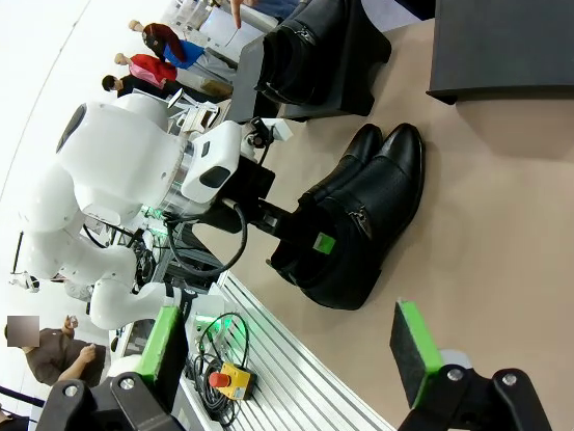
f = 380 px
what is distance of pixel (268, 216) to the camera
[cm] Number only.
=> 45.4
Please identify which of pixel (385, 1) and pixel (540, 156) is nearest the camera.
=> pixel (540, 156)
How far is pixel (385, 111) from pixel (171, 14) in cm? Number only.
=> 331.2
Which one is more distant from the lens: pixel (385, 111) or pixel (527, 8)?
=> pixel (385, 111)
What depth does the camera see pixel (171, 14) at in cm? Number only.
=> 311.8
quick q: pixel (261, 55) under 40 cm from the cam? (yes/no)
=> no
how far is pixel (385, 1) from pixel (268, 216) in real life
[cm] Number only.
=> 241.9
